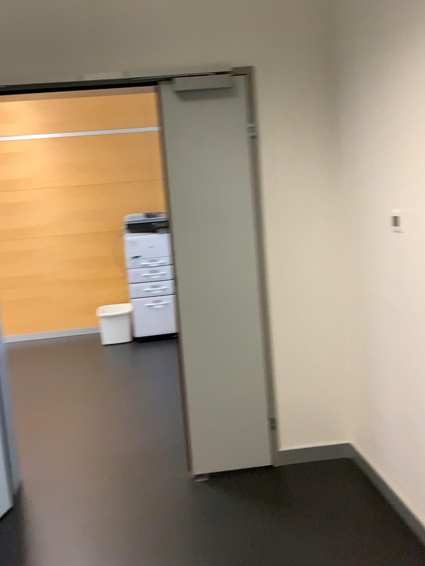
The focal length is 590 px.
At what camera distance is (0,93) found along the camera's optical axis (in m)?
2.67

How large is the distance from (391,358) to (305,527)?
0.83 metres

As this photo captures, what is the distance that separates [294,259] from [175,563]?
4.91 feet

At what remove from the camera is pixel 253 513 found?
2.73 m

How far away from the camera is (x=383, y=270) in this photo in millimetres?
2400

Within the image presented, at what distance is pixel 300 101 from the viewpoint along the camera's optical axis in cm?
289

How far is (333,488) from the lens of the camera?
2.88 m

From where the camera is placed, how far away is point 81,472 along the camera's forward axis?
3.22 metres

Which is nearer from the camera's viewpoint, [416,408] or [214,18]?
[416,408]

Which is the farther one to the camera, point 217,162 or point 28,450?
point 28,450

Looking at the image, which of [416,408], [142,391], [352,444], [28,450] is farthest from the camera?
[142,391]

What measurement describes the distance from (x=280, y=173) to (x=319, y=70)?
1.75 ft

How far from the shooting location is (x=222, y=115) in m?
2.83

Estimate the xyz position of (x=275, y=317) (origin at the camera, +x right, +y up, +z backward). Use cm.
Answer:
(32, -17, -305)

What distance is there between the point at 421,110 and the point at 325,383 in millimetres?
1626

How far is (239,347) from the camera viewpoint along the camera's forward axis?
3039 millimetres

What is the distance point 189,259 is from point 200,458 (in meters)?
1.03

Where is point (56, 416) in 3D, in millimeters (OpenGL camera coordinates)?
(-1060, -909, -4011)

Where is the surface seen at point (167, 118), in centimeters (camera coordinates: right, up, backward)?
(-22, 79, -279)

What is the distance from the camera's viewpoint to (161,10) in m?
2.72

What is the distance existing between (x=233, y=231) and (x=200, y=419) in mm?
974

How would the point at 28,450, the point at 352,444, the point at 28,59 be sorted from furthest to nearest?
the point at 28,450
the point at 352,444
the point at 28,59

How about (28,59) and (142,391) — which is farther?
(142,391)
